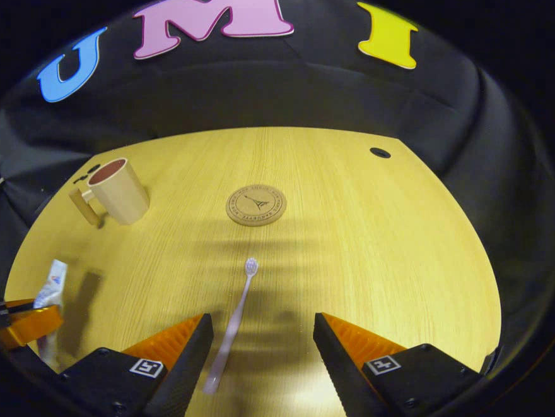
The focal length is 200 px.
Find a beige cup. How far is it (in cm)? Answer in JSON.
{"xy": [114, 183], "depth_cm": 22.8}
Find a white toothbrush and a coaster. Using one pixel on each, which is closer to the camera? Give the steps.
White toothbrush: at (251, 265), depth ≈ 23.9 cm
Coaster: at (257, 202), depth ≈ 30.7 cm
Comparison: 23.9 < 30.7
Answer: white toothbrush
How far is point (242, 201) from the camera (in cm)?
31.1
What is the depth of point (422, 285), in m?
0.189
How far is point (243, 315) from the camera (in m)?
0.198
